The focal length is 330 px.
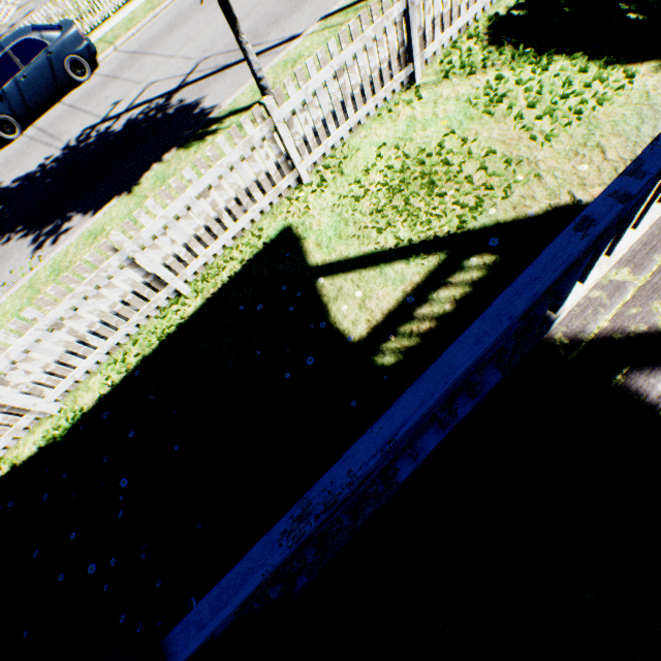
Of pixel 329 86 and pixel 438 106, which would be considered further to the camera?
pixel 438 106

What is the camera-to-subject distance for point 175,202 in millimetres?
4164

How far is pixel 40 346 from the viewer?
4.19 meters

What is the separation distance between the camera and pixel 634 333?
204cm

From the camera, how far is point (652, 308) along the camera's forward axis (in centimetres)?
207

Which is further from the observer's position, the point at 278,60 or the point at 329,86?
the point at 278,60

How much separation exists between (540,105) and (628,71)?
3.30ft

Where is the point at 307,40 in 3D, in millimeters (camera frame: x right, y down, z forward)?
(-496, -6187, 7059)

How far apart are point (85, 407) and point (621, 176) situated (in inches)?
237

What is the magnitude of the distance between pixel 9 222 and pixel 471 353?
37.7 feet

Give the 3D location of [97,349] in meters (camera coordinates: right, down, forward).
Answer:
(-3.31, 0.27, 4.69)

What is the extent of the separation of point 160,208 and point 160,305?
1.46 meters

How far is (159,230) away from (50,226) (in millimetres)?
5378

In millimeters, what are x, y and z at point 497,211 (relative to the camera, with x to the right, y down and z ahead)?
(1960, -1401, 3883)

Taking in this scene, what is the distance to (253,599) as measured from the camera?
1.33 metres

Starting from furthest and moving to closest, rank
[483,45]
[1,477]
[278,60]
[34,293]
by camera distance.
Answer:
1. [278,60]
2. [34,293]
3. [483,45]
4. [1,477]

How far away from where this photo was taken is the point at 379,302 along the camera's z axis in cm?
388

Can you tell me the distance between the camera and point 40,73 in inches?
414

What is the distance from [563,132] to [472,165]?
1.08 meters

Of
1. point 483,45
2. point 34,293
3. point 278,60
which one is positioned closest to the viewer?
point 483,45

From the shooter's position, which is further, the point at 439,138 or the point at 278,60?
the point at 278,60

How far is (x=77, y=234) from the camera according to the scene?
6699mm

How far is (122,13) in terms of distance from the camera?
1327 centimetres
